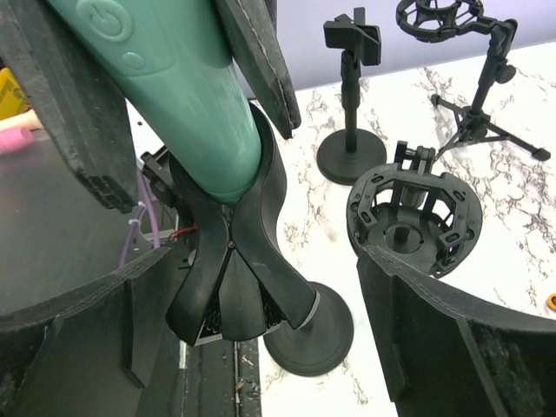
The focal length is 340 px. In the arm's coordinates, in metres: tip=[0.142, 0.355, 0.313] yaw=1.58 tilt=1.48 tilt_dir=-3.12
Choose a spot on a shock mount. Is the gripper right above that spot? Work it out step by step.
Shock mount: pixel (413, 217)
Where the gripper would land: (266, 255)
Error right in the picture ≈ 0.109 m
Error up in the picture ≈ 0.102 m
Picture right, in the arm's axes = (cos(yaw), sin(yaw)) = (cos(1.58), sin(1.58)) = (-0.009, 1.000)
Picture up, in the arm's axes = (-sin(yaw), cos(yaw)) = (-1.000, -0.009)
Move = error right × picture right + error up × picture up = 0.109 × (-0.009, 1.000) + 0.102 × (-1.000, -0.009) = (-0.103, 0.108) m
New position = tip + move = (0.142, 0.355) + (-0.103, 0.108) = (0.039, 0.463) m
Length of the move = √((-0.103)² + 0.108²) = 0.149 m
Lined up (within 0.02 m)? 0.149 ≥ 0.02, so no
